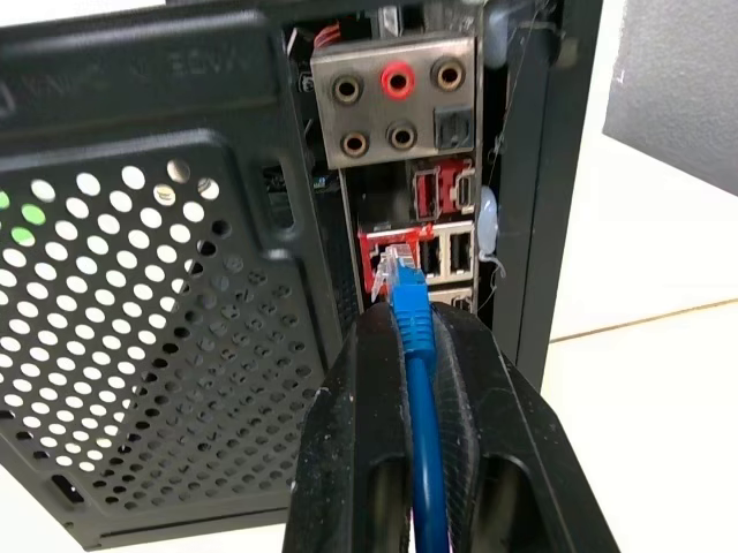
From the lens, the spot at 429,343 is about 8 cm away.
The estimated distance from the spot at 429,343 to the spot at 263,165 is 6 cm.
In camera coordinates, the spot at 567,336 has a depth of 27 cm.
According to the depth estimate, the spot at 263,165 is 11 cm from the camera.
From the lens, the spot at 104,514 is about 18 cm away.
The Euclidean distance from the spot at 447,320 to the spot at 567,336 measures 22 cm.
